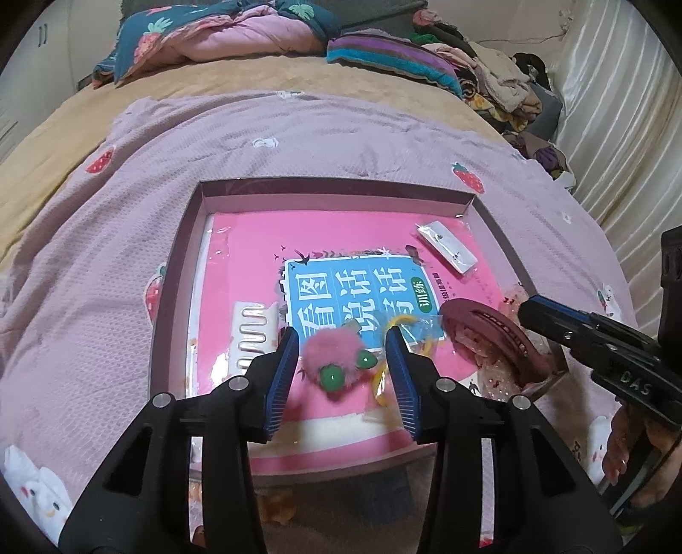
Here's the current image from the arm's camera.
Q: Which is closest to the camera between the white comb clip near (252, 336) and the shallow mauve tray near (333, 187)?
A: The white comb clip sits closer.
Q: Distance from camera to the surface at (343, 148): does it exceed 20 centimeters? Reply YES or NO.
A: YES
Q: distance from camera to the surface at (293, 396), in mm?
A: About 153 millimeters.
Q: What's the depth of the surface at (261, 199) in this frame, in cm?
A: Its depth is about 23.5 centimeters.
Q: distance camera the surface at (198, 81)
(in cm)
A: Around 52.3 centimeters.
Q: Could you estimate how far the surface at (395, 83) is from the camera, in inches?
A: It's roughly 28.8 inches from the lens.
